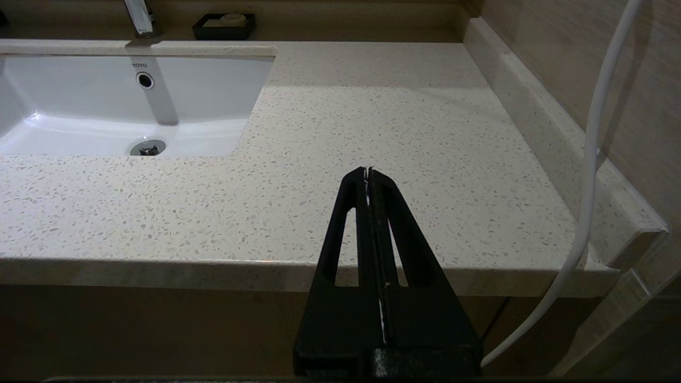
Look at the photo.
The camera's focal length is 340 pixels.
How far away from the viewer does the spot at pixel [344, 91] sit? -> 42cm
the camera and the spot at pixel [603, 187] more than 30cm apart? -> no
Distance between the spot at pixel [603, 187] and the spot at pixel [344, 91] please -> 28cm
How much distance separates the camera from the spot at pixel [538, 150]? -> 31cm
